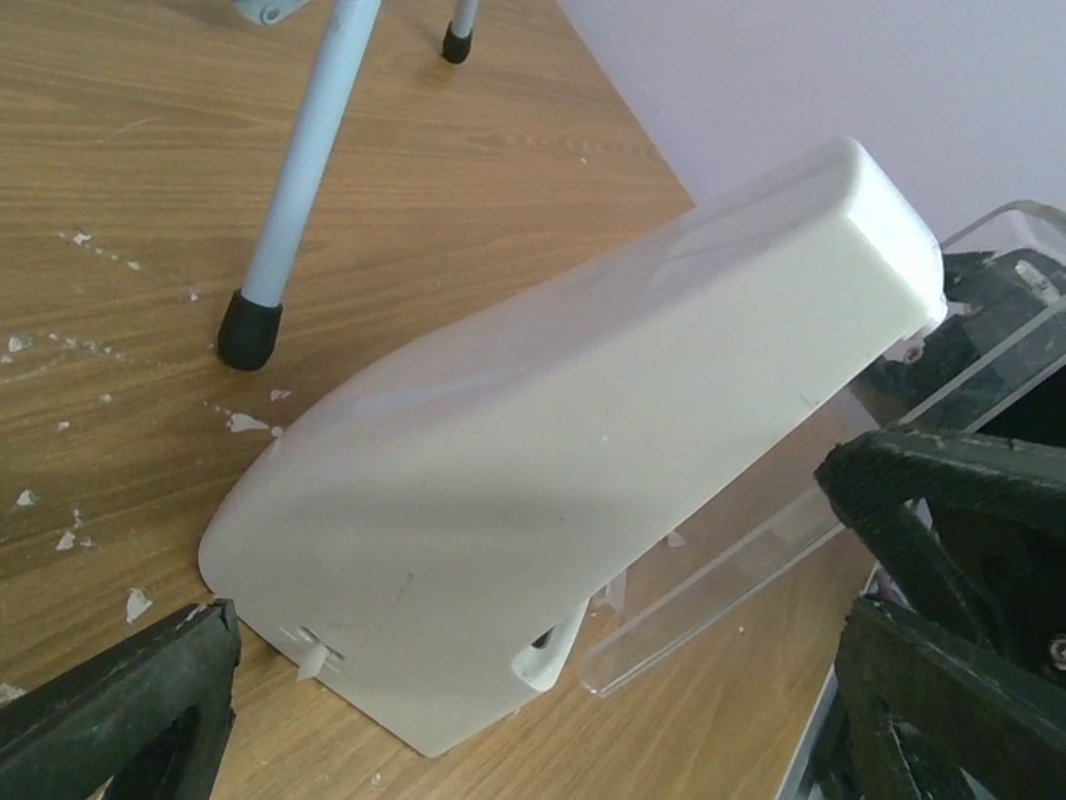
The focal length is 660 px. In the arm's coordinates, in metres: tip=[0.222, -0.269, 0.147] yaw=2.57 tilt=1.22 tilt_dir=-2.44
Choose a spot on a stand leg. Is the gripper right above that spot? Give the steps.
Stand leg: at (254, 315)
Going straight down, the gripper lands at: (229, 775)
Error right in the image ≈ -0.038 m (measured parallel to the ground, though from here the point appears right of the landing spot)
Error up in the image ≈ 0.133 m
Image right, in the arm's axes = (cos(yaw), sin(yaw)) = (cos(2.57), sin(2.57)) = (-0.841, 0.541)
Image up, in the arm's axes = (-sin(yaw), cos(yaw)) = (-0.541, -0.841)
Move = error right * image right + error up * image up = -0.038 * (-0.841, 0.541) + 0.133 * (-0.541, -0.841) = (-0.040, -0.132) m
Goal = tip + move = (0.222, -0.269) + (-0.040, -0.132) = (0.182, -0.401) m
Length of the move = sqrt((-0.040)^2 + (-0.132)^2) = 0.138 m
Lined up (within 0.02 m)? 0.138 >= 0.02, so no
